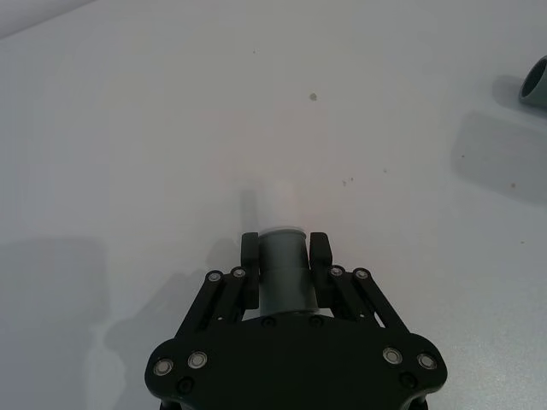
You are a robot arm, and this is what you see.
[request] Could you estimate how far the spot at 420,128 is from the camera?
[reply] about 23.4 cm
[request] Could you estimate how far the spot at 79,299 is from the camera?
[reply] about 17.5 cm
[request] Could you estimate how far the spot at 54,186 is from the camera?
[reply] about 20.0 cm
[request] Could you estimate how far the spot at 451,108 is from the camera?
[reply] about 24.3 cm
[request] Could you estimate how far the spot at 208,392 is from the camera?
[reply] about 9.3 cm
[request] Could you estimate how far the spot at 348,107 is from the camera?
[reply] about 23.6 cm
